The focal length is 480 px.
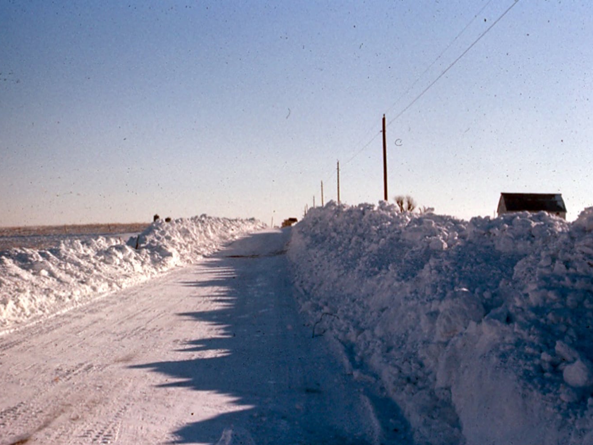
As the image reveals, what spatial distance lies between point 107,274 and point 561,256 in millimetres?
12057

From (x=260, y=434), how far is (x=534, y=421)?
256cm

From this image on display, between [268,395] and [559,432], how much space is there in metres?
3.23

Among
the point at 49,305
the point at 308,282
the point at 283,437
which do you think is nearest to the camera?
the point at 283,437

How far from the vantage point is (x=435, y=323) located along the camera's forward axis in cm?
633

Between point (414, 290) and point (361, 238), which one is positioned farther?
point (361, 238)

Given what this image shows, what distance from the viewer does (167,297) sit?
1252 cm

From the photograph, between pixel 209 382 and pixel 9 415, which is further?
pixel 209 382

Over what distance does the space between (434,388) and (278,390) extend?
1915 mm

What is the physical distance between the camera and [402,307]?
755cm

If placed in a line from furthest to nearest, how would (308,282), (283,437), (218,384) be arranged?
(308,282) > (218,384) > (283,437)

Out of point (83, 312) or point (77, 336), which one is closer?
point (77, 336)

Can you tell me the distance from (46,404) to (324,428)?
3.17 m

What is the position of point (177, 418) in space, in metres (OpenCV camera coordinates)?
(-1.31, 2.15, 5.22)

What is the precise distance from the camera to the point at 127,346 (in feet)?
25.6

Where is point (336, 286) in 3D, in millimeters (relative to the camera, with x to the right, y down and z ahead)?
(986, 1561, 11665)

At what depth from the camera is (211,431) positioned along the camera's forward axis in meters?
4.92

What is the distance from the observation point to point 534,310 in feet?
17.0

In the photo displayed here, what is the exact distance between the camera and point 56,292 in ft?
35.8

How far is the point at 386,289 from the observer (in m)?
8.68

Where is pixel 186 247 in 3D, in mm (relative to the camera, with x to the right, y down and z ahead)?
(-5741, 1312, 24726)

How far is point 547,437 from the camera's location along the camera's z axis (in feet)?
12.8

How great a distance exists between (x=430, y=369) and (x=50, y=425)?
4291mm
